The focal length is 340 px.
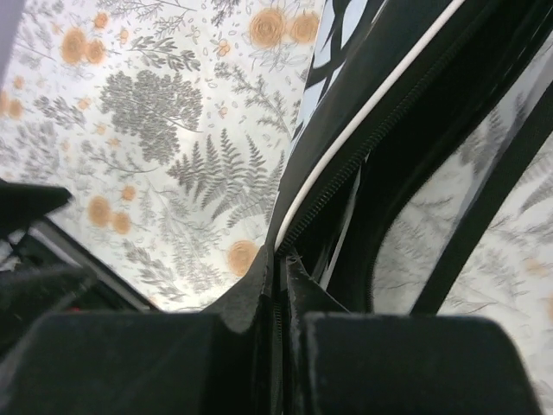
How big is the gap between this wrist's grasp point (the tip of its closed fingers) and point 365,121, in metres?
0.07

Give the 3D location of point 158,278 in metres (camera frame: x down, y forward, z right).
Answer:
(0.080, 0.402, -0.144)

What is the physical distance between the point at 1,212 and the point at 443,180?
13.31 inches

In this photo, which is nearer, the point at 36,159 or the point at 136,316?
the point at 136,316

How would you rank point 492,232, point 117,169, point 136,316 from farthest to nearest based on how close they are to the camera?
point 117,169 → point 492,232 → point 136,316

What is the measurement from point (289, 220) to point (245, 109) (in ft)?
0.82

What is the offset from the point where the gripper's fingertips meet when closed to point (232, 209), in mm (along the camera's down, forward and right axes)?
(-21, 212, -48)

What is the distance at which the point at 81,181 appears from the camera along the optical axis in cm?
44.3

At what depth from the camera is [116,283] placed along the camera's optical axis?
0.42m

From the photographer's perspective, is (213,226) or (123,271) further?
(123,271)

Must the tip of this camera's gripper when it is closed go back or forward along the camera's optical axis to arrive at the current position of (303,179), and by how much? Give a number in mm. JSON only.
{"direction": "back", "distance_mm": 22}

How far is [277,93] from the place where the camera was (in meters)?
0.34

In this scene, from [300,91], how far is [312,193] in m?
0.23

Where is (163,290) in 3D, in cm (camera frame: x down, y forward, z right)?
(9.4, 40.0, -13.8)

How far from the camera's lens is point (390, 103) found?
11.1cm

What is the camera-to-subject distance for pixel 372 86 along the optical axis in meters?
0.11

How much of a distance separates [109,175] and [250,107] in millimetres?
208

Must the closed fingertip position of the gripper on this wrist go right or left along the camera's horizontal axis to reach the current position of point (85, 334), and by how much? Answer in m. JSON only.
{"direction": "left", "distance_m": 0.017}

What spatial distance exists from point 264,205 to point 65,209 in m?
0.30

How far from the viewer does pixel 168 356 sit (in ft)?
0.10

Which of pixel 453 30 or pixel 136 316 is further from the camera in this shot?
pixel 453 30

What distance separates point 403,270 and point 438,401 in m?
0.29

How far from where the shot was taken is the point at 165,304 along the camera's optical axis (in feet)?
1.31

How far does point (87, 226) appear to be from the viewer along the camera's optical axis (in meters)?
0.44

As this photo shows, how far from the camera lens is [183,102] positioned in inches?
14.93

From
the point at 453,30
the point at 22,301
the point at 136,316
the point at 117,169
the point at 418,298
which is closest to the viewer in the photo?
the point at 136,316

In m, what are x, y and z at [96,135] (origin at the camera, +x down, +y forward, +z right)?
(-0.097, 0.431, -0.236)
